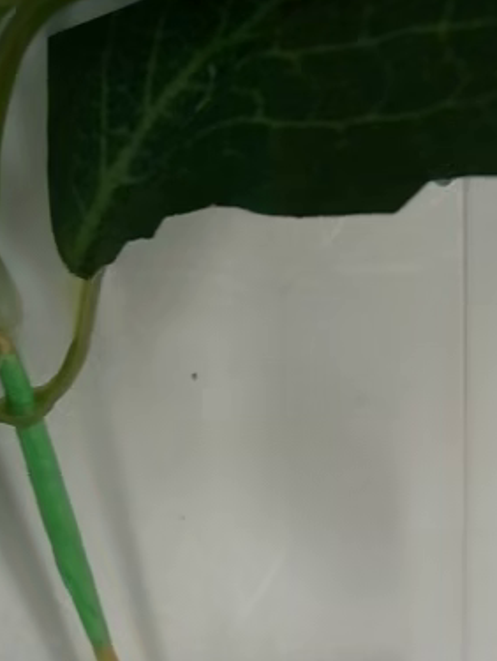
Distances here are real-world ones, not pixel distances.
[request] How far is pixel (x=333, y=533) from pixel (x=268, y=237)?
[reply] Approx. 4.9 cm
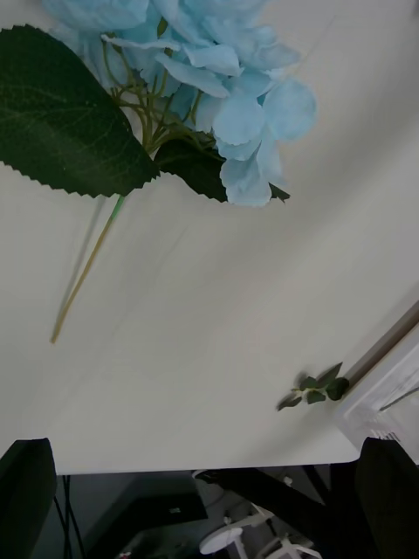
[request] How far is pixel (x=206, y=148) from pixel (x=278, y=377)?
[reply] Approx. 36.7 cm
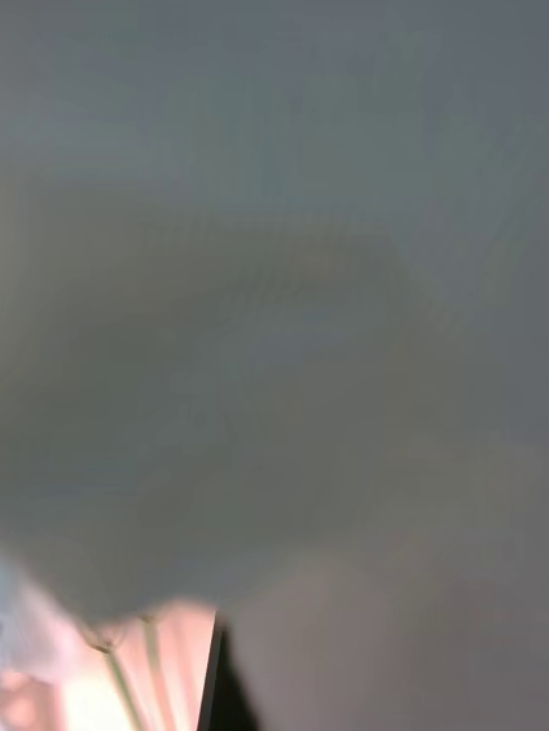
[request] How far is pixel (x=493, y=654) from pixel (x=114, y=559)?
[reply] Approx. 27.3 cm
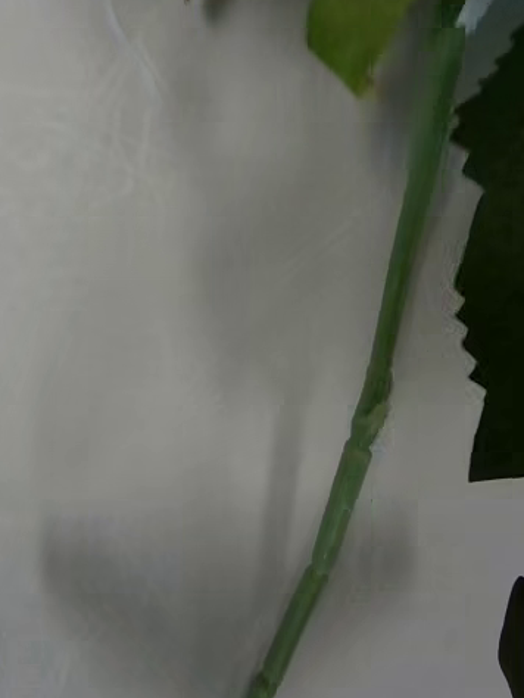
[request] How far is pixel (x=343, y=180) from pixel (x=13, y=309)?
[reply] Approx. 7.0 cm
